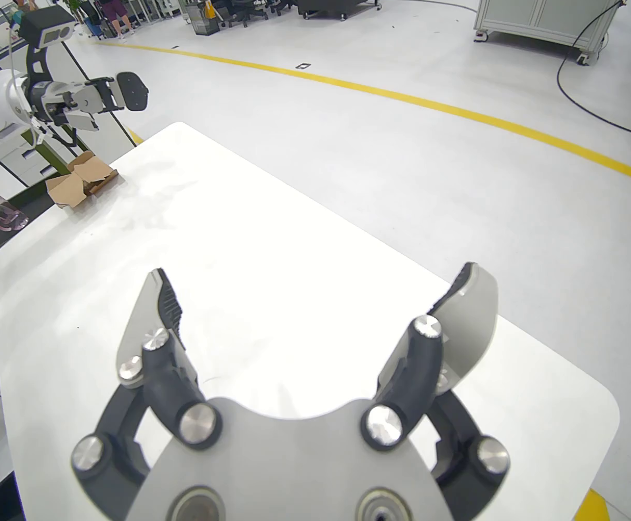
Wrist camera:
Of the two, the carton at (82, 183) and the spot at pixel (555, 365), the farther is the carton at (82, 183).
The distance between the lens and the spot at pixel (63, 77) is 40.0 inches.
Taking the spot at pixel (219, 265) as the reference, the spot at pixel (212, 106) is farther away by 60.3 inches.
The range from the camera to the spot at pixel (498, 241) is 40.6 inches.
